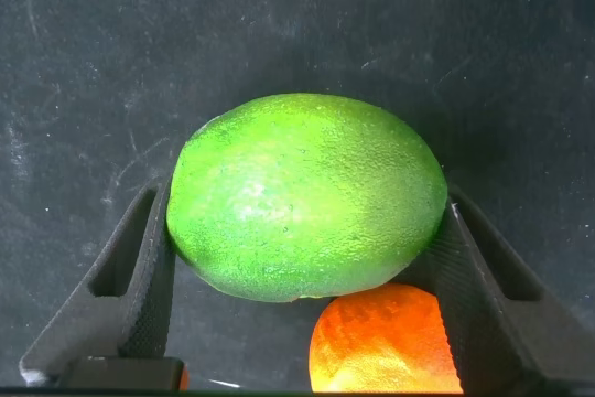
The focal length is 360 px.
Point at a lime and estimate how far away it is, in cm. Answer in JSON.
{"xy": [306, 195], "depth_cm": 8.4}
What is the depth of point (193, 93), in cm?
11.7
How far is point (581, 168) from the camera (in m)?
0.121
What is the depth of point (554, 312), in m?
0.076
